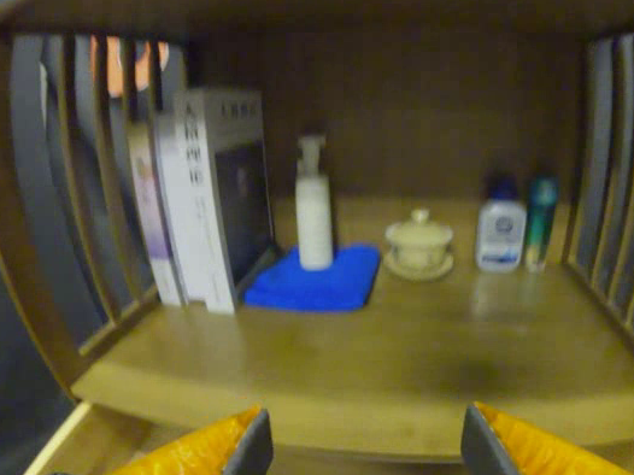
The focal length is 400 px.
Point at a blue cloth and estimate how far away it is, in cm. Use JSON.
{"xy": [333, 288], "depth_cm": 44.0}
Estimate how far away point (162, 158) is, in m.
0.351
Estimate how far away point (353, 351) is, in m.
0.355
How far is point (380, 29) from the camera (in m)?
0.413
